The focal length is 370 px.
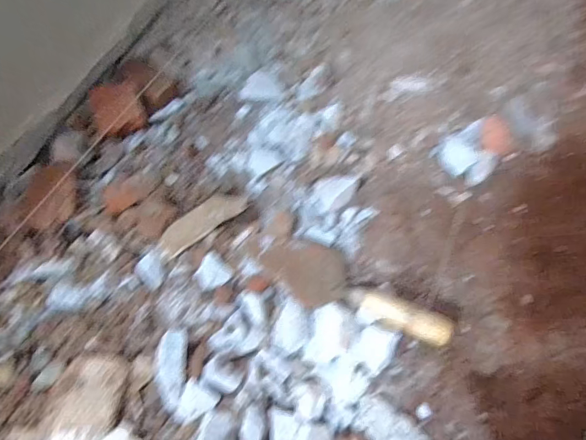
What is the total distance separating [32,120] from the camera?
0.636 metres

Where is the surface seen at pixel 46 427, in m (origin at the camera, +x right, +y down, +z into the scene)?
(-0.320, 0.268, 0.469)

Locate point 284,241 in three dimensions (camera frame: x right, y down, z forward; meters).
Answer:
(-0.014, 0.034, 0.575)

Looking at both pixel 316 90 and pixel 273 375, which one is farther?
pixel 316 90

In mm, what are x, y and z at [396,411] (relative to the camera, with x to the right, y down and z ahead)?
(136, 251, 491)

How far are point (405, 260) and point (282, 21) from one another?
612mm

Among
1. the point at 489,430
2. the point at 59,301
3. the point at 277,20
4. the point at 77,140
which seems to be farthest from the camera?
the point at 277,20

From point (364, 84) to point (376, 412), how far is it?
1.920 feet

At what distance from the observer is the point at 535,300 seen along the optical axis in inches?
22.67

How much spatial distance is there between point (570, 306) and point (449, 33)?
0.606 m

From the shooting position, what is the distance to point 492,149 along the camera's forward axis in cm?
68.0

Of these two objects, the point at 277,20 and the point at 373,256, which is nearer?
the point at 373,256

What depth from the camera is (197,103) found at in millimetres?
747

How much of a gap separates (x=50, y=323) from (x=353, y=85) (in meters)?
0.678

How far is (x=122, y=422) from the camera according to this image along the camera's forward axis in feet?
1.555

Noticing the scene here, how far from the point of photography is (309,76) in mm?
763

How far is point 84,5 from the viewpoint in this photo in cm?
68.0

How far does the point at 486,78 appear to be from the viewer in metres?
0.765

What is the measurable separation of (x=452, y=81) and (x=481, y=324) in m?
0.488

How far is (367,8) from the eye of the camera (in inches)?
33.56

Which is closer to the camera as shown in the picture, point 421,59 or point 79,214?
point 79,214

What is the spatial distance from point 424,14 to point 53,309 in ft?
3.134

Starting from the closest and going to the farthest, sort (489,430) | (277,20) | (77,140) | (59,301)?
(489,430)
(59,301)
(77,140)
(277,20)
